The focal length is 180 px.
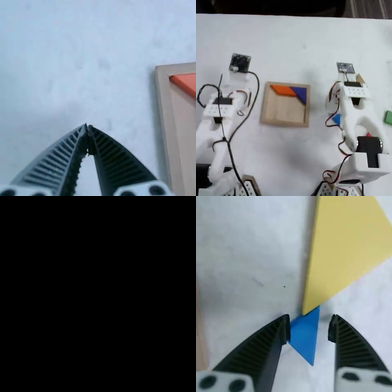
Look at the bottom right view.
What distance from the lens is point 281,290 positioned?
11.5 centimetres

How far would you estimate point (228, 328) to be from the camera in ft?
0.422

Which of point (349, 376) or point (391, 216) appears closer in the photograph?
point (349, 376)

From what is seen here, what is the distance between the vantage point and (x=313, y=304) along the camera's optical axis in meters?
0.109

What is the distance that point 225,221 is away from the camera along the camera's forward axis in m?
0.101

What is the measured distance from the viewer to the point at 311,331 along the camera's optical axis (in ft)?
0.379

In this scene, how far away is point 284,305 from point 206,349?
6.6 centimetres

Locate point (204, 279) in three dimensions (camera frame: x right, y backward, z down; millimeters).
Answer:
(-55, -115, -9)

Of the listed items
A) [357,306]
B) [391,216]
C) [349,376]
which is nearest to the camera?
[349,376]

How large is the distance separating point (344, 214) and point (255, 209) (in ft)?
0.150

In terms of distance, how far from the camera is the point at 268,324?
11.0 cm

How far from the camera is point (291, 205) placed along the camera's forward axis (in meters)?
0.096

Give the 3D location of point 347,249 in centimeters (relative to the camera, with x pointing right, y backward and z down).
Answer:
(2.8, -9.5, -2.3)

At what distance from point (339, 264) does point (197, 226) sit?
0.080m

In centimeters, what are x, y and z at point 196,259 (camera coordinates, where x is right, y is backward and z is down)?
(-5.8, -11.1, -2.0)

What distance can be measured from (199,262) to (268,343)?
0.207ft

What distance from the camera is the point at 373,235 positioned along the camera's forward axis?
9.2 centimetres

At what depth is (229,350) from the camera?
136 millimetres

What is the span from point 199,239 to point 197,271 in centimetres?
2.0

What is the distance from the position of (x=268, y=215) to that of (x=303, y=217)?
0.061 feet

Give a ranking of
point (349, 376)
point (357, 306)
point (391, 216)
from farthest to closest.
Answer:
point (357, 306)
point (391, 216)
point (349, 376)

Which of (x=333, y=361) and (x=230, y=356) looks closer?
(x=230, y=356)
